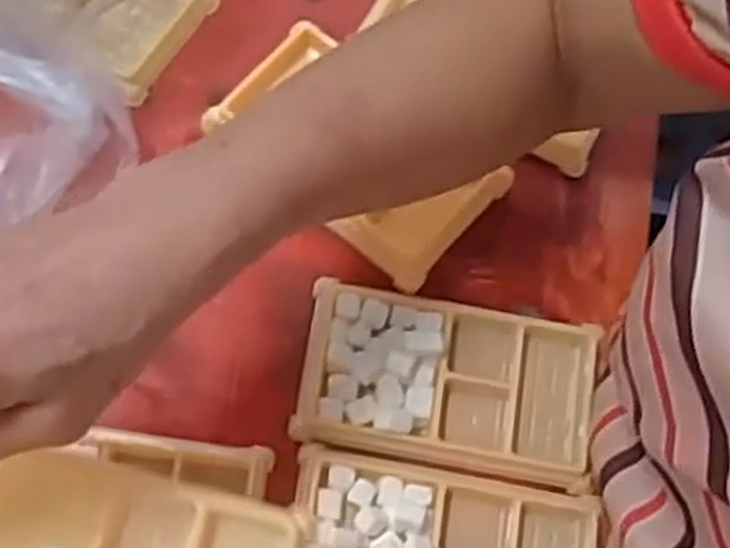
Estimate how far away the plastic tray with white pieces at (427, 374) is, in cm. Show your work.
Edge pixels: (305, 358), (592, 409)
Physical size ~ 13.7 cm
Apparent size = sqrt((592 - 305)**2 + (409 - 358)**2) = 291 px
Focal length ~ 920 px
Distance = focal length * physical size / apparent size = 920 * 13.7 / 291 = 43.3 cm
